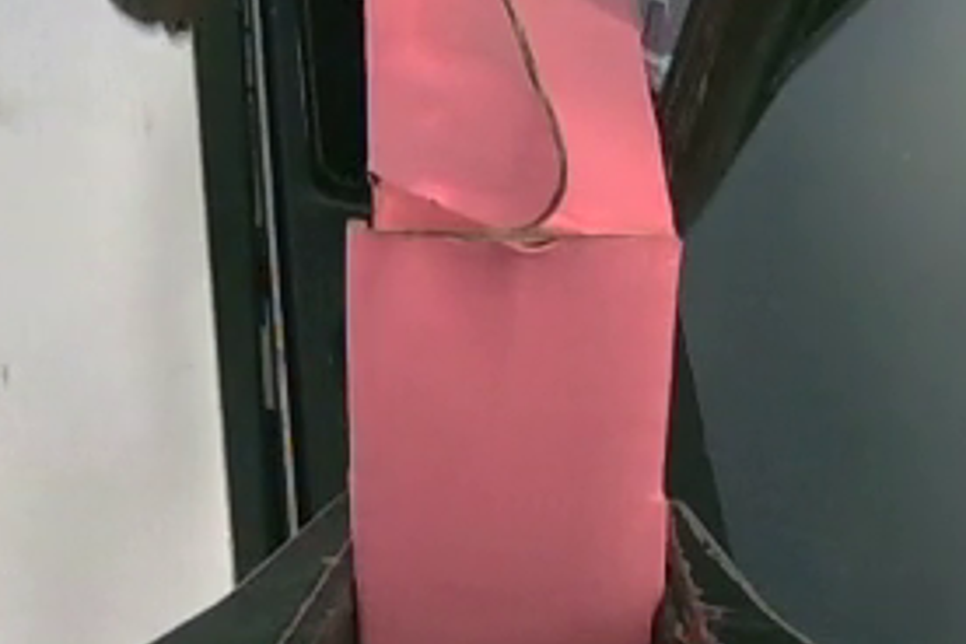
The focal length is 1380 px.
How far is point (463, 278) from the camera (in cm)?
10.3
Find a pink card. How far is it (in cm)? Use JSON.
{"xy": [509, 285], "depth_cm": 10.3}
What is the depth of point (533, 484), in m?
0.108
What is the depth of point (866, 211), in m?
0.535
